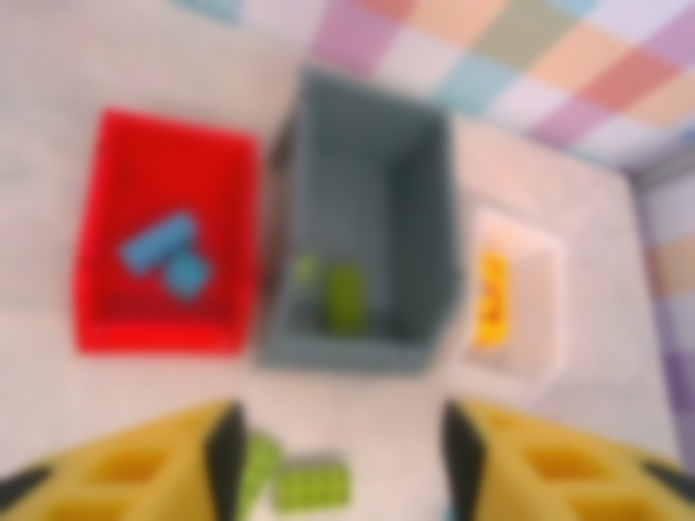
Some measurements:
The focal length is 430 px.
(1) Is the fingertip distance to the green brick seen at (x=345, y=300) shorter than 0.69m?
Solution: yes
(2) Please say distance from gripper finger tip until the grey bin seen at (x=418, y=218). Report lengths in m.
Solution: 0.346m
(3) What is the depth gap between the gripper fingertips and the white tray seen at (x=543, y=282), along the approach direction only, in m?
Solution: 0.340m
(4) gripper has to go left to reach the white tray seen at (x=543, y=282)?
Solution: no
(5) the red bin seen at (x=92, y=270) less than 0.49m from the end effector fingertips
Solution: yes
